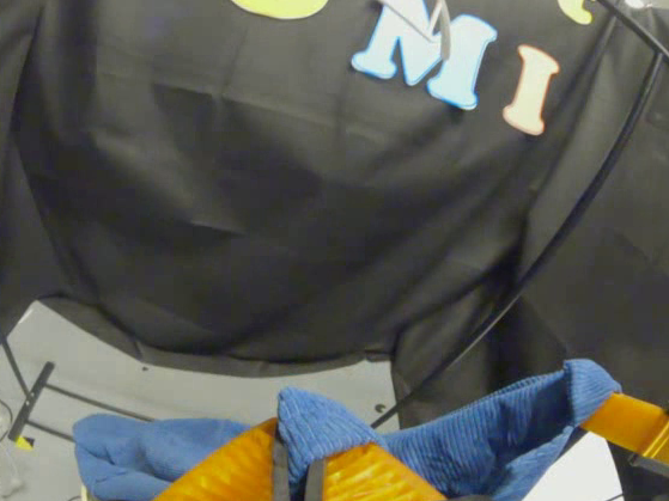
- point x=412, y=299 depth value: 127 cm.
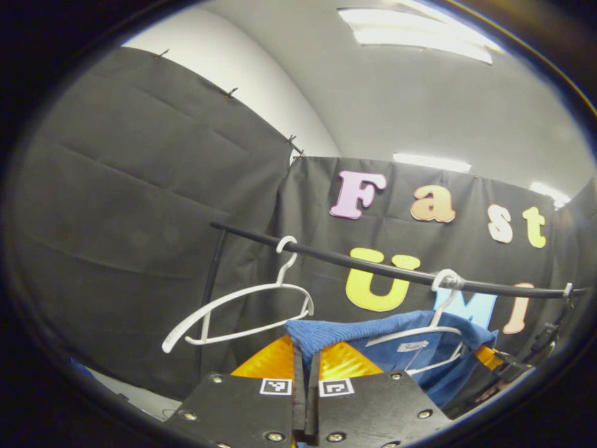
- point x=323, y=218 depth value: 103 cm.
